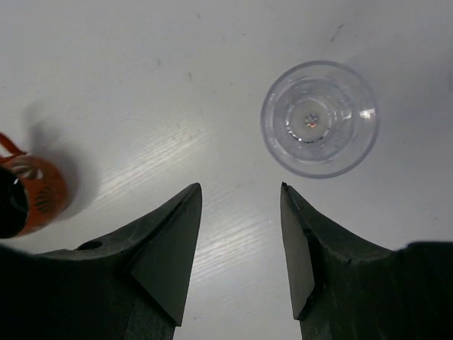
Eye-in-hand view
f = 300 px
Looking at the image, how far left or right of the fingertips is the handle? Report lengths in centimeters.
24.0 to the left
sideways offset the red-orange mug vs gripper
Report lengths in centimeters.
20.1 to the left
